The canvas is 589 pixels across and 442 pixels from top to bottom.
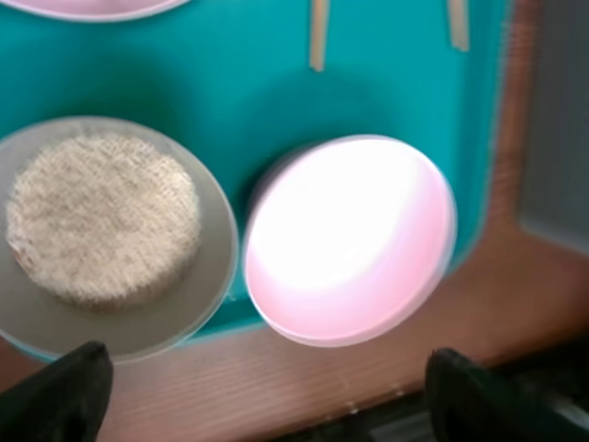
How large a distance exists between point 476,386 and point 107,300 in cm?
19.8

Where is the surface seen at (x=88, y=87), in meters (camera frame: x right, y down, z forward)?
(-0.100, -0.065, 0.188)

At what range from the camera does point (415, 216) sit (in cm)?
23.1

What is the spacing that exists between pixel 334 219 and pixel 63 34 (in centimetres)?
16.8

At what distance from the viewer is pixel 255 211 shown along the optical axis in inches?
7.72

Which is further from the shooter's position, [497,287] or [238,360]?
[497,287]

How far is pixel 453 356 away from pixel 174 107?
0.17 metres

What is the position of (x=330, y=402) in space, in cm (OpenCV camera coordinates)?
(2.7, 13.9, 30.6)

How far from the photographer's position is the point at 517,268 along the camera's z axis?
31.2 cm

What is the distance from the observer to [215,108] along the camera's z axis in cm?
20.9

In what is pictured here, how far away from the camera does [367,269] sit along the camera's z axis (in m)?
0.26

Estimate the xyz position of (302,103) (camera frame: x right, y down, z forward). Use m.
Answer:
(0.004, -0.065, 0.221)

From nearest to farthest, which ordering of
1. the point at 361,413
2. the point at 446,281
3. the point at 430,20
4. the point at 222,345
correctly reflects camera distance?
the point at 430,20 → the point at 222,345 → the point at 446,281 → the point at 361,413

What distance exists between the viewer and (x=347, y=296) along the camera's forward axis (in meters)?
0.25

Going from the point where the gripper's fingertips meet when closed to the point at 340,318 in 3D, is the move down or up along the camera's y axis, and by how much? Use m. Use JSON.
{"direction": "down", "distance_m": 0.026}

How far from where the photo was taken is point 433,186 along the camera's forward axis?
0.21 m

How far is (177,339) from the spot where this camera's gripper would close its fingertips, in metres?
0.13

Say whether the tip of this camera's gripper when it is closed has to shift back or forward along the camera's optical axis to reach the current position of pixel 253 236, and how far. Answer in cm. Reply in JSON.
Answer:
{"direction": "forward", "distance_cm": 10.2}

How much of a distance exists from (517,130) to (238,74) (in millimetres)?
187

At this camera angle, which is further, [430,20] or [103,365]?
[430,20]

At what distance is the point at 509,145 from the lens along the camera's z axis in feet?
0.89

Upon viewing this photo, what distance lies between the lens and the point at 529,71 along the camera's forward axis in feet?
0.84

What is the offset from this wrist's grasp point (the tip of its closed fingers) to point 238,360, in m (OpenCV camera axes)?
(-0.032, 0.061, 0.175)

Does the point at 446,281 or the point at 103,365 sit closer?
the point at 103,365

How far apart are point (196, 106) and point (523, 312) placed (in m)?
0.30

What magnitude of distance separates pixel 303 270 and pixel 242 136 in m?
0.09

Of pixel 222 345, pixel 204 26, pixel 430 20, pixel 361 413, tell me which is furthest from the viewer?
pixel 361 413
